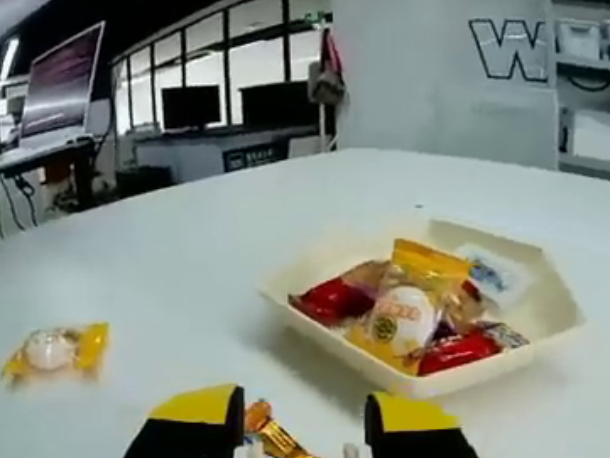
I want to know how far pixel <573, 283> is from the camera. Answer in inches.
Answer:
In camera coordinates, pixel <573, 283> has a depth of 10.1 in.
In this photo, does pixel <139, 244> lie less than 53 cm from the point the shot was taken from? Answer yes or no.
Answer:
yes
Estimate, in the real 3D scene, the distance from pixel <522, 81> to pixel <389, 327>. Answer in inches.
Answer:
Pixel <389, 327> lies at a distance from pixel <522, 81> of about 103.9 in.
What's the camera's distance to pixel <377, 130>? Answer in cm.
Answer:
Looking through the camera, pixel <377, 130> is about 263.4 cm away.
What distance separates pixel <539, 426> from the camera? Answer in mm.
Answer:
Pixel <539, 426> sits 128 mm from the camera.
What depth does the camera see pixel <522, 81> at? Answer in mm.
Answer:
Pixel <522, 81> has a depth from the camera of 2035 mm.
